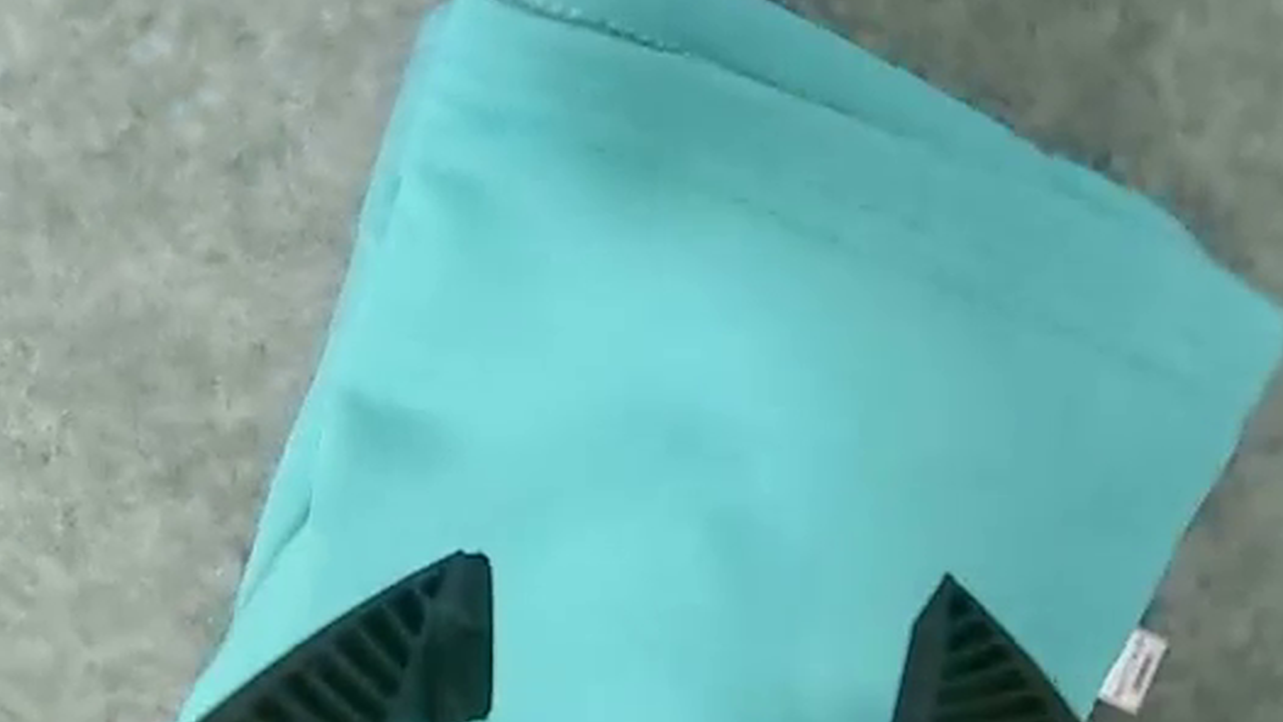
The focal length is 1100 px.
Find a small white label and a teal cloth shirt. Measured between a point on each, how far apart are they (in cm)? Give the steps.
Small white label: pixel (1128, 679), depth ≈ 19.9 cm
Teal cloth shirt: pixel (728, 335), depth ≈ 19.4 cm
Gap across the image ≈ 9.5 cm
Depth gap = 19.9 - 19.4 = 0.5 cm
Total distance = √(gap across the image² + depth gap²) = √(9.5² + 0.5²) = 9.5 cm
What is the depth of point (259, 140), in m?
0.21
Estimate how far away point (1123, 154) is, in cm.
18.9
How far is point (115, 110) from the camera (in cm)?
21.5
